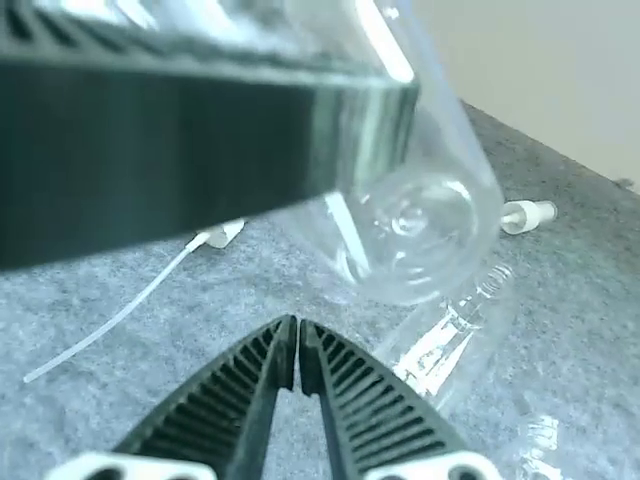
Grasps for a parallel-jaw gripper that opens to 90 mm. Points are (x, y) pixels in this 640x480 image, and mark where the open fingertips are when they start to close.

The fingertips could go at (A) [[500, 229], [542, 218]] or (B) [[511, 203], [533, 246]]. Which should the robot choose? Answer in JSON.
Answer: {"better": "B", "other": "finger_hits_object"}

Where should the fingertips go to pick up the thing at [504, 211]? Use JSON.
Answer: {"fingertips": [[506, 195], [555, 251]]}

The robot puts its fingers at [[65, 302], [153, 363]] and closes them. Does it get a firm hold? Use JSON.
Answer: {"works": true}

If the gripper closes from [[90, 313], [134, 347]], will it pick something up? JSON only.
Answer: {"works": true}

